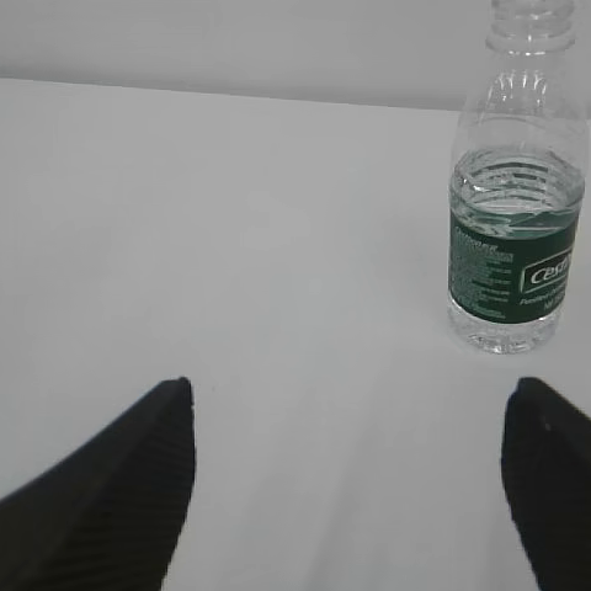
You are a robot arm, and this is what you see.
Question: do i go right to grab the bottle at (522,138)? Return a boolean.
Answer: True

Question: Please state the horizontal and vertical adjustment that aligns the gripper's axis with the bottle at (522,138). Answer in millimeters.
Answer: Right 75 millimeters, up 21 millimeters.

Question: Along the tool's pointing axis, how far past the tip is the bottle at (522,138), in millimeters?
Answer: Approximately 144 millimeters.

